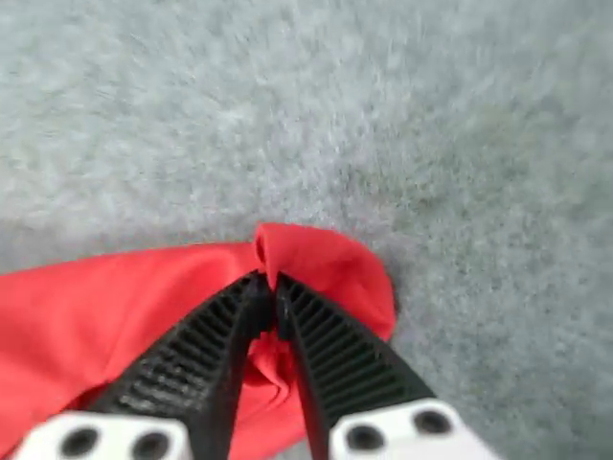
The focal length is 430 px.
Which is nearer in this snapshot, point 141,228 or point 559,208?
point 559,208

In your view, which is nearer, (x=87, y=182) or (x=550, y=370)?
(x=550, y=370)

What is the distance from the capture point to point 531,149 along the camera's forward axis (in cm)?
16.1

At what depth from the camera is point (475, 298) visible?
16.1 cm

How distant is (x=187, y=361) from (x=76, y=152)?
142 millimetres

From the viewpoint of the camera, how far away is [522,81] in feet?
0.537

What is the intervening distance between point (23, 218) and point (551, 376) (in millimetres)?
227

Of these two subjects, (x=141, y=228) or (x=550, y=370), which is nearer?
(x=550, y=370)

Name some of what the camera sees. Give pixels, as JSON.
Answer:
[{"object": "red shirt", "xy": [124, 298]}]

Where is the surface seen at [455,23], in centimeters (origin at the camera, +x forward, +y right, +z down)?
(16.9, 6.0, -7.8)

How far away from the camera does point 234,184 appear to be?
0.181 metres

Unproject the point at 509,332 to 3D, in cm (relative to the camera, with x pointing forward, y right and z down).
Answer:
(15.8, 7.5, 3.9)

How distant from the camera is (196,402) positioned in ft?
0.274

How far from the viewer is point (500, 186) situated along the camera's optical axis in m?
0.162

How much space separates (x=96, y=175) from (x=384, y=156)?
12.6cm

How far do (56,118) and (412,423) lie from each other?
0.647 feet

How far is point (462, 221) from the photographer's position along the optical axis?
0.164 meters

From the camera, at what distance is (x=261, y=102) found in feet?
0.596
